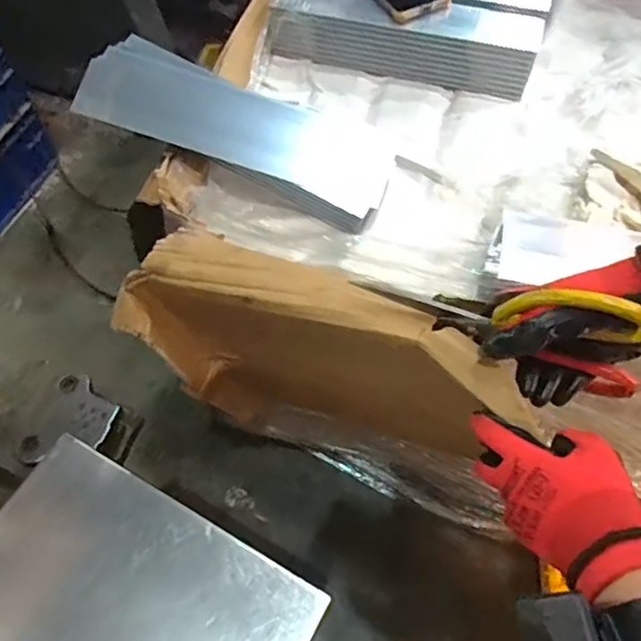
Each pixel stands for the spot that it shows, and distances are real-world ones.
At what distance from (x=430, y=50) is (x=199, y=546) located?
0.610m

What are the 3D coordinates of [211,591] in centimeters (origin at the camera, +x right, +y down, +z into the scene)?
(-10.2, 25.3, 54.3)

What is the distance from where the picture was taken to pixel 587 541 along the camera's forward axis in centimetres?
36.0

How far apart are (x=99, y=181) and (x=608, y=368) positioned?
1286mm

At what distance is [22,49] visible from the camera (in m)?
1.282

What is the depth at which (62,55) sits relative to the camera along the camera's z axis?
1301 millimetres

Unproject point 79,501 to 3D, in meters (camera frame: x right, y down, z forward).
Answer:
(-0.232, 0.175, 0.560)

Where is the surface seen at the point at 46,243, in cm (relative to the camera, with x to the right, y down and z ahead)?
(-58.2, -16.4, 123.5)

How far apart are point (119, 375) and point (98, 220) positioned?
350 mm

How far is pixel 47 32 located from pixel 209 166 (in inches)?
35.98

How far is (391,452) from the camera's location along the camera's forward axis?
957 millimetres

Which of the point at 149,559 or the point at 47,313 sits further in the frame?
the point at 47,313

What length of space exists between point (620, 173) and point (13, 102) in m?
1.185

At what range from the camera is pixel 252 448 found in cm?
108.6

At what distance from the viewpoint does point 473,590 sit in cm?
111.5

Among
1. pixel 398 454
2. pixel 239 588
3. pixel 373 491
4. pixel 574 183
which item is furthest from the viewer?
pixel 373 491

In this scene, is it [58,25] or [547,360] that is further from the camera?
[58,25]

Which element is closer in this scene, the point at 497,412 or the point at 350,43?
the point at 497,412

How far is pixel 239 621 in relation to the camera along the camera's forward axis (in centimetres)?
53.5

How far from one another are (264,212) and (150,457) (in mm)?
568

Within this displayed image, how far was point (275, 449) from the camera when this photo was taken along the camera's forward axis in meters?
1.092

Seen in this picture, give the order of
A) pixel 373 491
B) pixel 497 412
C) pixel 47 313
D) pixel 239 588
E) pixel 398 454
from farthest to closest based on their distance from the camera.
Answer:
pixel 47 313
pixel 373 491
pixel 398 454
pixel 239 588
pixel 497 412

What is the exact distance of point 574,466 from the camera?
376mm
